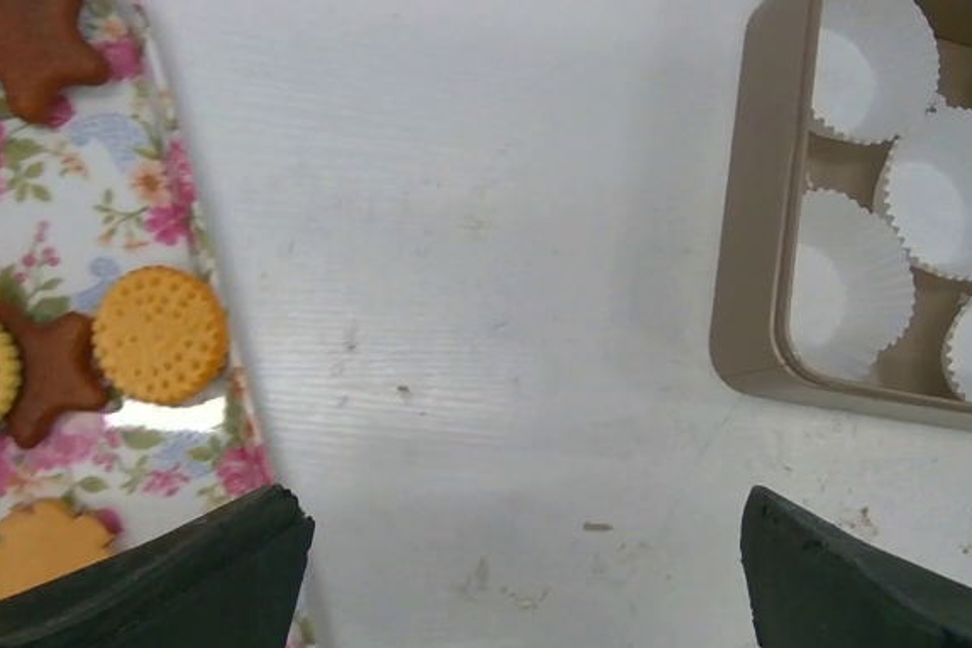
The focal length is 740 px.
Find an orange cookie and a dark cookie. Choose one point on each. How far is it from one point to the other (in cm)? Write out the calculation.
Orange cookie: at (158, 330), depth ≈ 25.5 cm
Dark cookie: at (19, 43), depth ≈ 25.1 cm
Offset across the image ≈ 11.0 cm
Depth offset = 25.5 - 25.1 = 0.4 cm
Distance = √(offset across the image² + depth offset²) = √(11.0² + 0.4²) = 11.0 cm
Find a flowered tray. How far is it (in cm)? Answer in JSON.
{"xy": [58, 207], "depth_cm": 26.6}
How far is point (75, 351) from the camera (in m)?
0.26
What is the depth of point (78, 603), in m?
0.09
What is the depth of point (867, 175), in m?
0.33
